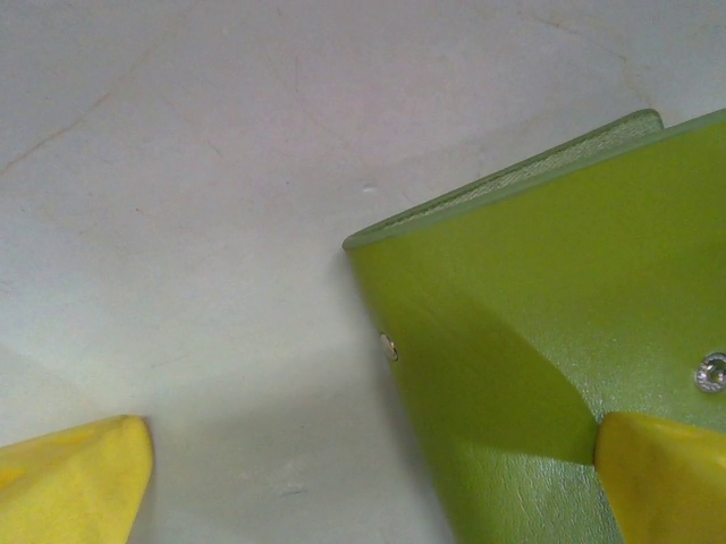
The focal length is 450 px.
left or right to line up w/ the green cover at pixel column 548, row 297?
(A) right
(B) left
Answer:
A
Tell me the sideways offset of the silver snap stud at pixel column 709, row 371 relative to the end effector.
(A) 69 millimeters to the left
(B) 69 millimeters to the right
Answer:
B
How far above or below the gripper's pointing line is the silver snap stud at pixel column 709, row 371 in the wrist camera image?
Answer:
14 millimeters up
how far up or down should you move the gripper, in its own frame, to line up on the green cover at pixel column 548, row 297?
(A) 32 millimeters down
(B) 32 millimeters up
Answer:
B
